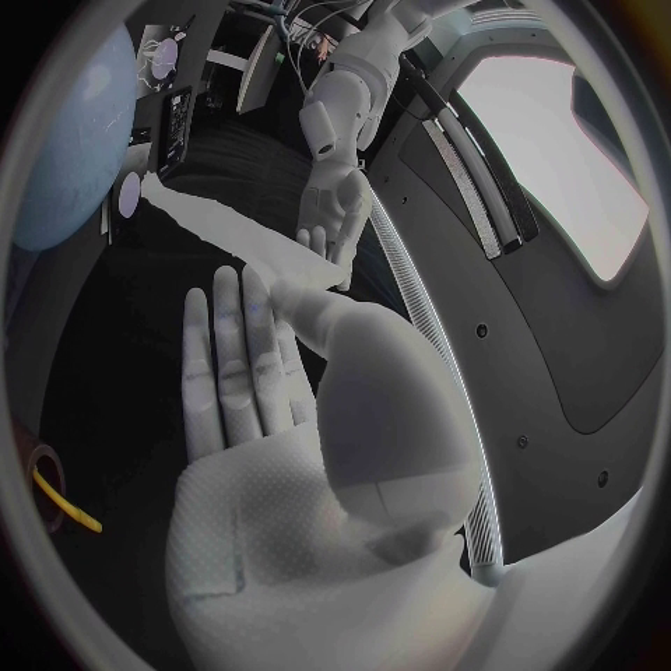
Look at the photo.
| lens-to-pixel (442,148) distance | 33.8 centimeters |
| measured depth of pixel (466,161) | 31.1 centimeters |
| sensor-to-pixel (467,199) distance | 32.5 centimeters |
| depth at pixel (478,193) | 31.0 centimeters |
